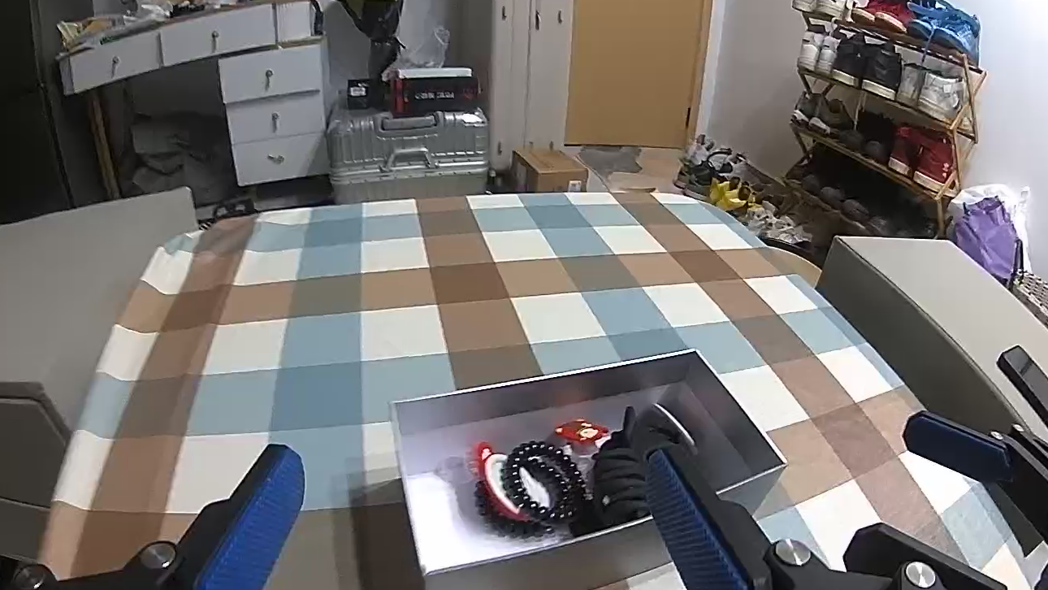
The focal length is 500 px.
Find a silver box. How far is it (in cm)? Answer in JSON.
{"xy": [381, 157], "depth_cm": 137.7}
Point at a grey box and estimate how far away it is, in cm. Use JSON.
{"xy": [475, 571], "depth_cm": 17.7}
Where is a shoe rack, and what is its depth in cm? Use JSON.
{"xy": [863, 98], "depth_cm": 108.7}
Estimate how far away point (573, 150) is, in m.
2.185
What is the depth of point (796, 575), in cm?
6.2
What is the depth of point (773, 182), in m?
1.771
